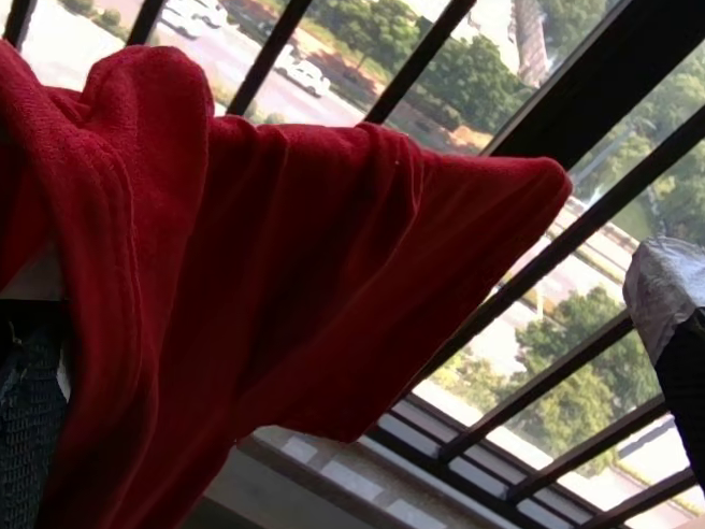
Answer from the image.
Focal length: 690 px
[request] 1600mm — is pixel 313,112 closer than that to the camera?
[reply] yes
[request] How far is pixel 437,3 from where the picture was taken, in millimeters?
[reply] 734mm
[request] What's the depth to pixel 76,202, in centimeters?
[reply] 9.5cm
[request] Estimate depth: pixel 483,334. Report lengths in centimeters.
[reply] 94.2cm
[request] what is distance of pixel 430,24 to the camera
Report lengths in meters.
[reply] 0.746m
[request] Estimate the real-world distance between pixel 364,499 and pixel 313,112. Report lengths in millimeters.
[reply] 545mm
